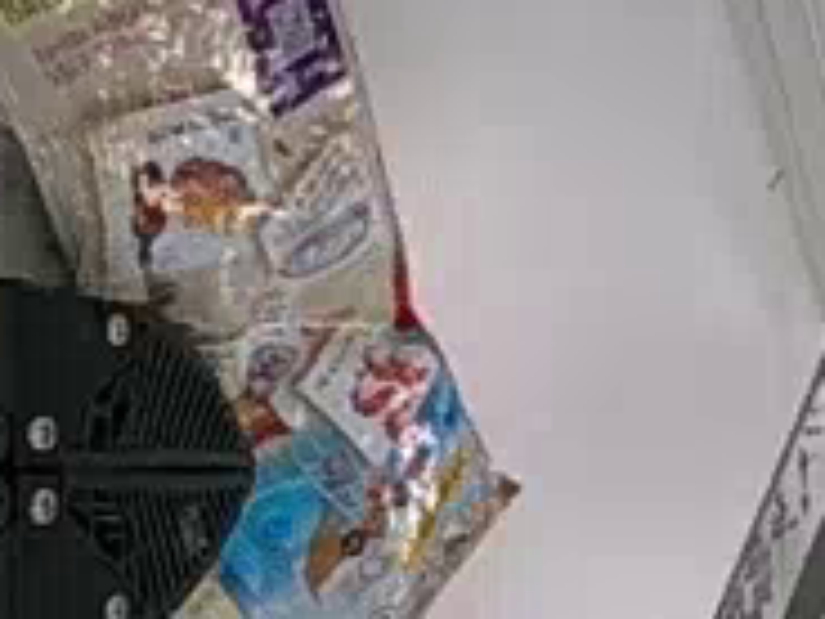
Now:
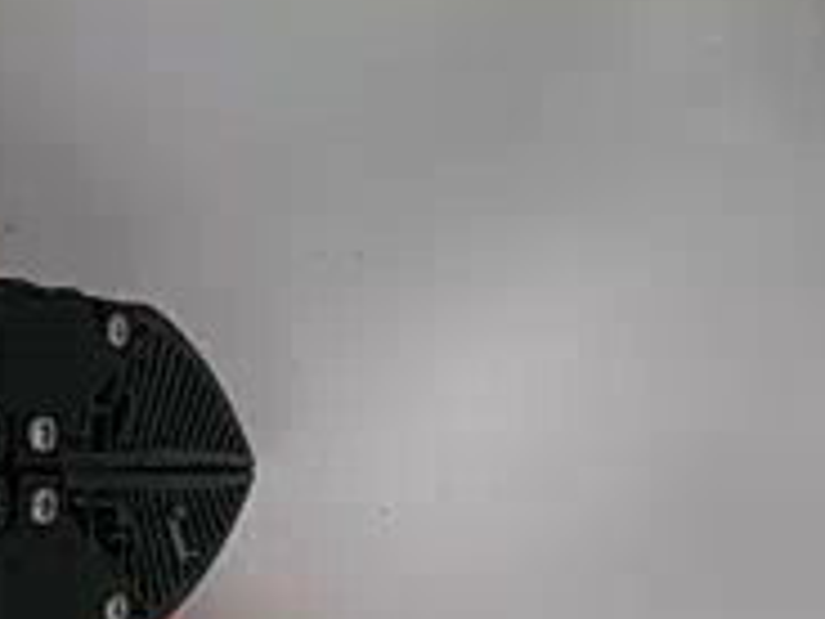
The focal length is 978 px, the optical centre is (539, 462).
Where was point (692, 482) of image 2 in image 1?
[587, 374]
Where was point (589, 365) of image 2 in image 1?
[466, 272]
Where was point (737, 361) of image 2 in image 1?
[619, 244]
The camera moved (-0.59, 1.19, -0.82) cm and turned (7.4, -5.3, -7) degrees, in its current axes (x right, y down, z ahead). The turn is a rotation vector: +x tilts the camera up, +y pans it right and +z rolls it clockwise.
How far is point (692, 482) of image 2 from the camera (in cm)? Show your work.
In image 1: (587, 374)
Lens distortion: small
With the camera's turn undone = (587, 374) rotated by (-7.4, 5.3, 7) degrees = (681, 512)
Disparity in y = 512 - 482 = 30 px
Pixels from centre = 512 - 462 = 50 px
Depth = (focal length * move down - pixels from centre * move ahead) / disparity = (978 * 1.19 - 50 * (-0.82)) / 30 = (1163.82 - (-41)) / 30 = 1204.82 / 30 = 40.2 cm
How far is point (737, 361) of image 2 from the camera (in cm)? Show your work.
In image 1: (619, 244)
Lens distortion: small
With the camera's turn undone = (619, 244) rotated by (-7.4, 5.3, 7) degrees = (727, 388)
Disparity in y = 388 - 361 = 27 px
Pixels from centre = 388 - 462 = -74 px
Depth = (focal length * move down - pixels from centre * move ahead) / disparity = (978 * 1.19 - (-74) * (-0.82)) / 27 = (1163.82 - 60.68) / 27 = 1103.14 / 27 = 40.9 cm
